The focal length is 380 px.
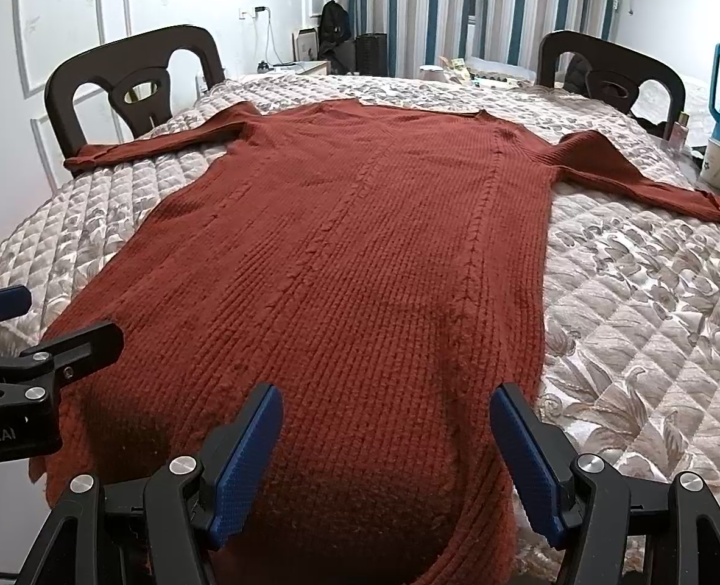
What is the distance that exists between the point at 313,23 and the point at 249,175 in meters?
3.926

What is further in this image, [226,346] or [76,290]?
[76,290]

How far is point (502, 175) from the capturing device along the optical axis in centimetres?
29.2

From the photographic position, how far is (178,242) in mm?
239

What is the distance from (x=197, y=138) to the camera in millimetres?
401

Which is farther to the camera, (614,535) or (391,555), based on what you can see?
(391,555)

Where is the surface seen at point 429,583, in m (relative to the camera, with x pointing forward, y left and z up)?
(0.090, -0.020, -0.091)

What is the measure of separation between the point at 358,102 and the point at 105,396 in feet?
1.599

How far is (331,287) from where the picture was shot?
0.629 feet

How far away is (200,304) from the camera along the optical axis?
187 millimetres

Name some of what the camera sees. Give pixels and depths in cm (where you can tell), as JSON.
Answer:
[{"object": "long rust-red knitted sweater", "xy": [338, 262], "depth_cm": 20.7}, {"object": "mug", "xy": [719, 162]}, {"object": "quilted table cover", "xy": [661, 323], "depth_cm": 16.1}]

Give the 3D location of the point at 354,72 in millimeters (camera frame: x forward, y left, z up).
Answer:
(3507, 87, 2331)

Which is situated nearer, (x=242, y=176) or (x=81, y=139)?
(x=242, y=176)

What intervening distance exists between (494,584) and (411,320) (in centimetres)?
11.7

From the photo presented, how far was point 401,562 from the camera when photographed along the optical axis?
0.107 m

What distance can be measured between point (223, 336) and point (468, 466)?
0.396ft

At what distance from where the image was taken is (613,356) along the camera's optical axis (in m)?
0.145

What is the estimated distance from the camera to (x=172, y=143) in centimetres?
39.9
